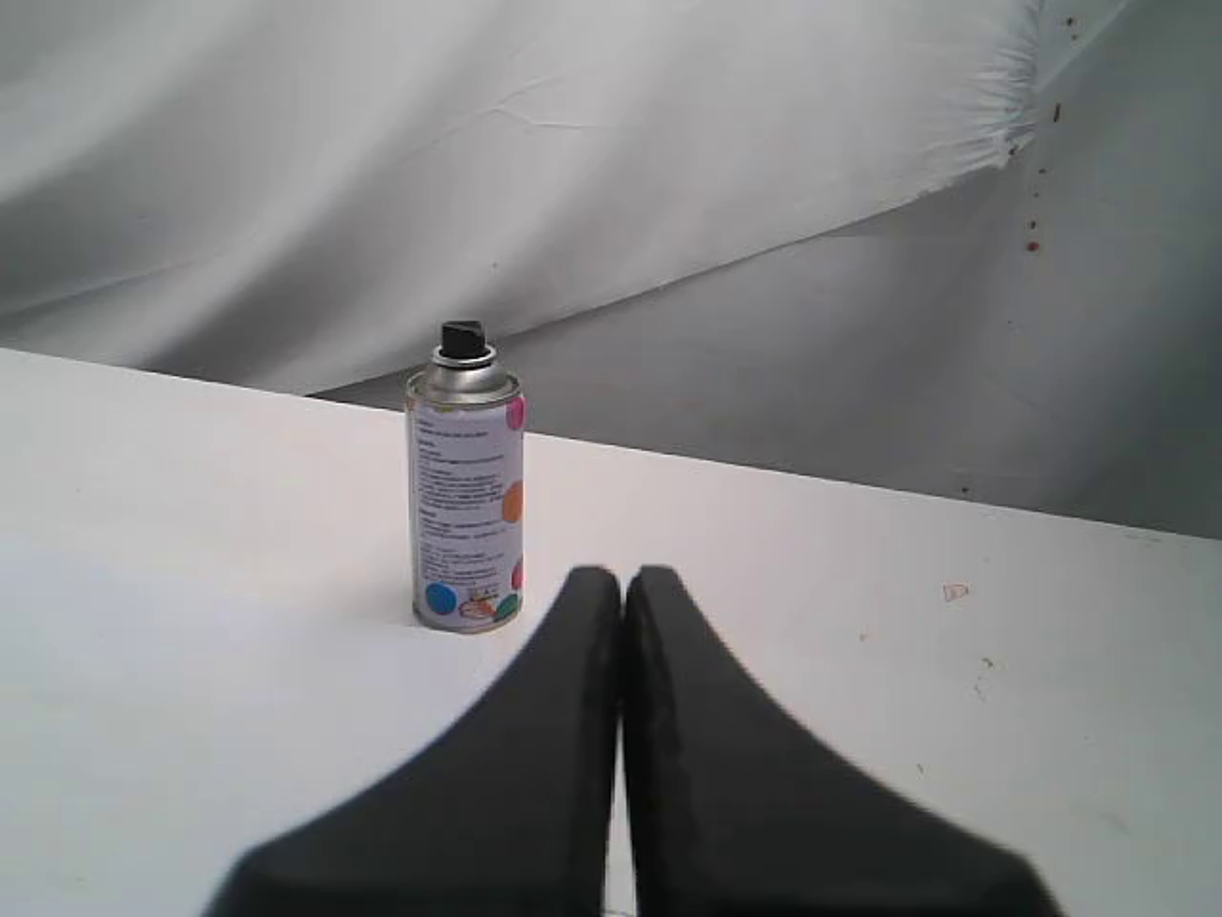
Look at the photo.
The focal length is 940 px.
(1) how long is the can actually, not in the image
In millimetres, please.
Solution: 164 mm.
